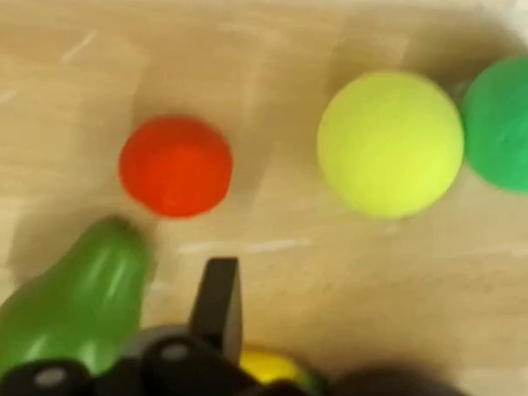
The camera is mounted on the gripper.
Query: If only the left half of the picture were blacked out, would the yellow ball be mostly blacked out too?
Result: no
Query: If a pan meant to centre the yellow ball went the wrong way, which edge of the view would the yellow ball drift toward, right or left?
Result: right
